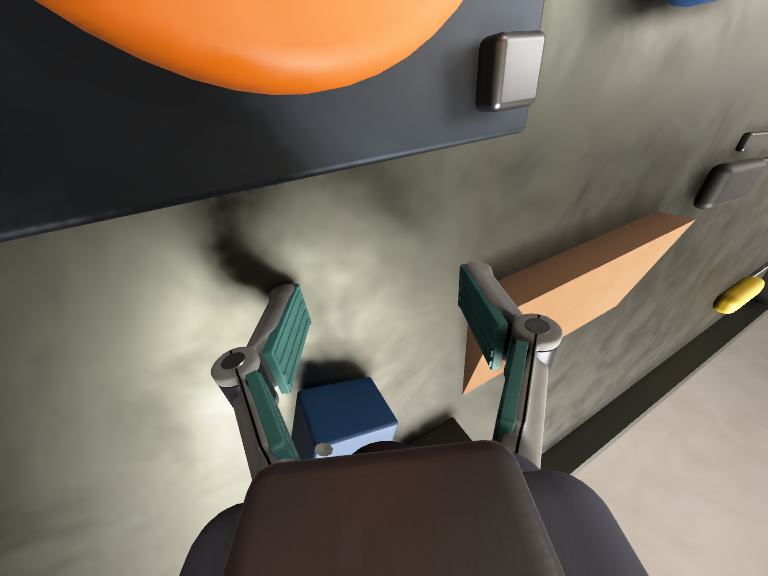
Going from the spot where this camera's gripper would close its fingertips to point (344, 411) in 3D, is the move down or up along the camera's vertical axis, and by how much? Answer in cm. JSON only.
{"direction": "down", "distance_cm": 6.4}

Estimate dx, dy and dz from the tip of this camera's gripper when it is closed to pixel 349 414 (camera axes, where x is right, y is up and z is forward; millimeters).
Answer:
(-19, -65, 27)

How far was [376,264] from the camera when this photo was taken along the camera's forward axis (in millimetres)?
157

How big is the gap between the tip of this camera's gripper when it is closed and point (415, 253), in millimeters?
45

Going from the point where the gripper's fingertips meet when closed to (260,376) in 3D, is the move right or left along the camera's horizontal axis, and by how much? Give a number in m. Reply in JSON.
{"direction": "left", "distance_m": 0.040}

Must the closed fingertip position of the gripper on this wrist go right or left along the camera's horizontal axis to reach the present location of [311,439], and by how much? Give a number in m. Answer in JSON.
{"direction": "left", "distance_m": 0.036}

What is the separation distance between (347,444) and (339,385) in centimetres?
3.8

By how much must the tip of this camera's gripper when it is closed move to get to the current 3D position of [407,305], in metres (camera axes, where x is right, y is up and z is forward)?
(0.016, -0.004, 0.047)

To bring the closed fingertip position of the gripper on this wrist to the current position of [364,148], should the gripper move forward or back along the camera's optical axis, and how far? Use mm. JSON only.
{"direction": "back", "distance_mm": 70}

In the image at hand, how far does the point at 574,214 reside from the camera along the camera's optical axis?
22.3 centimetres

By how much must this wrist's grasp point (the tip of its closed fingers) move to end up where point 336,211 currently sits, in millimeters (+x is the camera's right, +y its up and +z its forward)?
(-21, 42, -3)

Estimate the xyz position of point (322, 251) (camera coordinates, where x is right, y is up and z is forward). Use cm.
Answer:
(-3.0, 1.8, 13.9)

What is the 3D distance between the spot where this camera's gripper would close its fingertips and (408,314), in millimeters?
54

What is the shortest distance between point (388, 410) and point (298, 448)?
0.188 feet

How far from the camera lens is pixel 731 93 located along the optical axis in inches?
9.86

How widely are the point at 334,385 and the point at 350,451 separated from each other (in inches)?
1.54

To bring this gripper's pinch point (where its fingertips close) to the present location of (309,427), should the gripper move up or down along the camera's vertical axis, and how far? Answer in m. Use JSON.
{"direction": "down", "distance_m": 0.066}

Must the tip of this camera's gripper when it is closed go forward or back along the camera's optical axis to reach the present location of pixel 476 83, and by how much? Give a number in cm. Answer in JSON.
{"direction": "back", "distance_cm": 6.4}

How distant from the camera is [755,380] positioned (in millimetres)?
2822

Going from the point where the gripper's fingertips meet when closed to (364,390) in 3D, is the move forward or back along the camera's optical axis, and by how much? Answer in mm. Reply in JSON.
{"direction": "forward", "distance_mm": 47}
